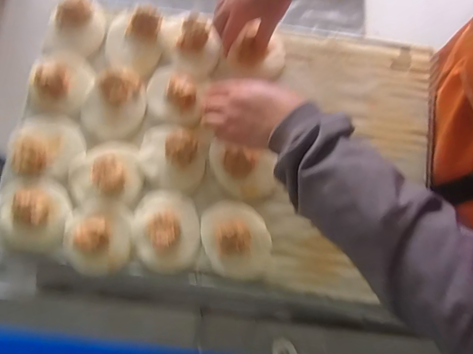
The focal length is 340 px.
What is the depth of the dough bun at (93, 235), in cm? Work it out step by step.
Edge pixels: (94, 204), (94, 275)
True size ≈ 9.3 cm
Apparent size = 275 - 204 = 71 px
Distance from the camera = focal length × true size / apparent size = 340 × 9.3 / 71 = 44.5 cm
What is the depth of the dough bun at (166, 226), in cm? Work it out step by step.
Edge pixels: (166, 190), (166, 273)
True size ≈ 11.0 cm
Apparent size = 273 - 190 = 83 px
Distance from the camera = focal length × true size / apparent size = 340 × 11.0 / 83 = 45.1 cm
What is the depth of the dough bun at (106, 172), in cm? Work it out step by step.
Edge pixels: (68, 179), (143, 179)
True size ≈ 10.4 cm
Apparent size = 143 - 68 = 75 px
Distance from the camera = focal length × true size / apparent size = 340 × 10.4 / 75 = 47.1 cm
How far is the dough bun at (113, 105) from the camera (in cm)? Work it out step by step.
Edge pixels: (113, 68), (113, 141)
True size ≈ 10.5 cm
Apparent size = 141 - 68 = 73 px
Distance from the camera = focal length × true size / apparent size = 340 × 10.5 / 73 = 48.9 cm
